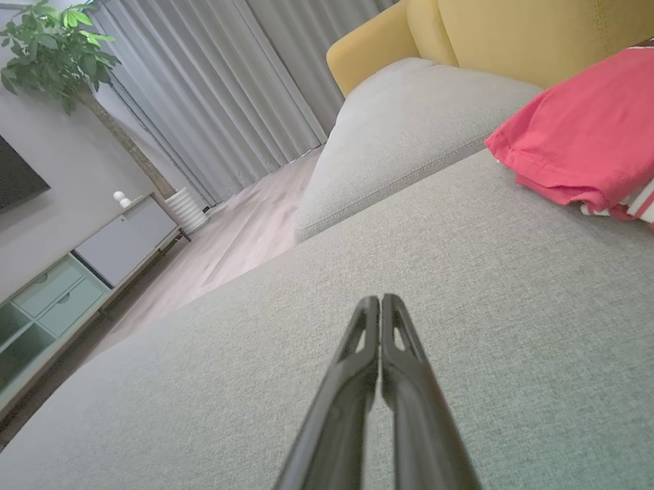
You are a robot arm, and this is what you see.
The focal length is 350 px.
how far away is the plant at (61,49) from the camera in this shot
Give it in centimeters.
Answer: About 281 cm.
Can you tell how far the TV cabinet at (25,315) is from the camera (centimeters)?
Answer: 192 cm.
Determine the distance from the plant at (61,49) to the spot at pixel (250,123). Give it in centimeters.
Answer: About 148 cm, straight-line.
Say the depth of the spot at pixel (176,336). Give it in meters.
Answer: Roughly 0.43 m from the viewpoint.
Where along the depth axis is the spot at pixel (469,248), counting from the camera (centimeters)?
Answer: That's 25 cm.
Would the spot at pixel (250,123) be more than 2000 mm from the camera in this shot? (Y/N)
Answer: Y
